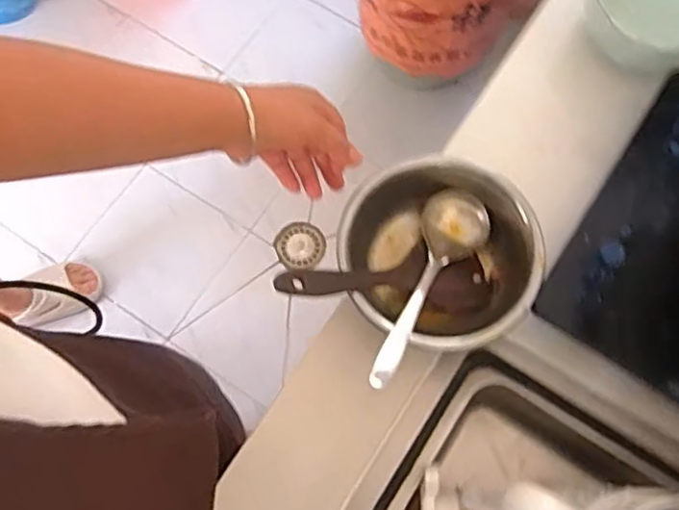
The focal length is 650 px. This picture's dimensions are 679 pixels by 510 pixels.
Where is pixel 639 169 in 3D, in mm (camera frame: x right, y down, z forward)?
(267, -76, 584)

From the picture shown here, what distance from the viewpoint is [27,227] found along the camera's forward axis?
1.42 metres

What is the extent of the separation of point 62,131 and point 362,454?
34.0cm

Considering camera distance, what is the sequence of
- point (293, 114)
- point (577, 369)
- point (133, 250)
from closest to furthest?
point (293, 114) < point (577, 369) < point (133, 250)

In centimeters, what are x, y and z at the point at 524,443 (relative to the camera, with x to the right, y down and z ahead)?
(18.5, 18.8, 65.3)

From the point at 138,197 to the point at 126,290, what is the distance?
21.0 centimetres

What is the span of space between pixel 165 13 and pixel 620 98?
138.4 centimetres

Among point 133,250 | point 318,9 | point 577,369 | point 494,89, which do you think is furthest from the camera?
point 318,9

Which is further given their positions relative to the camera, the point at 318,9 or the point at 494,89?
the point at 318,9

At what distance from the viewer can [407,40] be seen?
135.3cm

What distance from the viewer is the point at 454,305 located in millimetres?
574

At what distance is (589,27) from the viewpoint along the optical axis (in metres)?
0.65

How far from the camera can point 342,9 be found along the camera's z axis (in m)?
1.78

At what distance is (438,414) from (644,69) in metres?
0.38

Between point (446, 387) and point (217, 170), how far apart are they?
994 mm

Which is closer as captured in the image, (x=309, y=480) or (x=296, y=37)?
(x=309, y=480)

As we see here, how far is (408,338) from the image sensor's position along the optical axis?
1.699 feet

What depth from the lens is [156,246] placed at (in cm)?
147.9

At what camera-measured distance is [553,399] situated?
1.918 feet

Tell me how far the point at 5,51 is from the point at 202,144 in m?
0.15

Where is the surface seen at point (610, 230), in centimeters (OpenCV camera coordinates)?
(23.6, -2.1, 57.1)

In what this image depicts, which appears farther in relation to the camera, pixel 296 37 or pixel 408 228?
pixel 296 37

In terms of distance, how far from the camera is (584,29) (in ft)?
2.15
